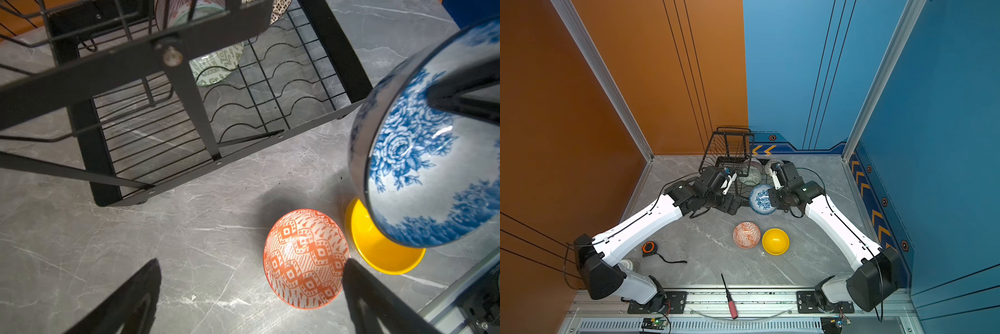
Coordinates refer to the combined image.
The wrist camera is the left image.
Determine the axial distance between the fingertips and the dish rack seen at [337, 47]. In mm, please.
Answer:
297 mm
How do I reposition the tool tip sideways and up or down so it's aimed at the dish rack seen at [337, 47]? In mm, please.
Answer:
right 144 mm / up 107 mm
